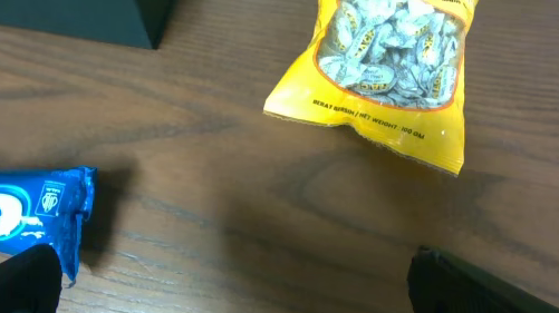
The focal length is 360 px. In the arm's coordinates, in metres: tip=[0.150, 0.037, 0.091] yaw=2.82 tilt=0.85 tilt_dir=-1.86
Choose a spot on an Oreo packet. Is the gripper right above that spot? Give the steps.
Oreo packet: at (6, 209)
Spot straight below the gripper: (239, 287)
Error right in the image ≈ -0.109 m
Error up in the image ≈ 0.031 m
Image right, in the arm's axes = (cos(yaw), sin(yaw)) = (cos(2.82), sin(2.82)) = (-0.949, 0.316)
Image up, in the arm's axes = (-sin(yaw), cos(yaw)) = (-0.316, -0.949)
Move = error right × image right + error up × image up = -0.109 × (-0.949, 0.316) + 0.031 × (-0.316, -0.949) = (0.094, -0.064) m
Target = tip + move = (0.150, 0.037) + (0.094, -0.064) = (0.244, -0.027) m
Length of the move = √(0.094² + (-0.064)²) = 0.114 m
Lined up (within 0.02 m)? 0.114 ≥ 0.02, so no
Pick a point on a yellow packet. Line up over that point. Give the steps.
Yellow packet: at (373, 79)
Spot straight below the gripper: (239, 287)
Error right in the image ≈ 0.074 m
Error up in the image ≈ 0.107 m
Image right, in the arm's axes = (cos(yaw), sin(yaw)) = (cos(2.82), sin(2.82)) = (-0.949, 0.316)
Image up, in the arm's axes = (-sin(yaw), cos(yaw)) = (-0.316, -0.949)
Move = error right × image right + error up × image up = 0.074 × (-0.949, 0.316) + 0.107 × (-0.316, -0.949) = (-0.104, -0.078) m
Target = tip + move = (0.150, 0.037) + (-0.104, -0.078) = (0.046, -0.041) m
Length of the move = √((-0.104)² + (-0.078)²) = 0.130 m
Lined up already (within 0.02 m)? 0.130 ≥ 0.02, so no
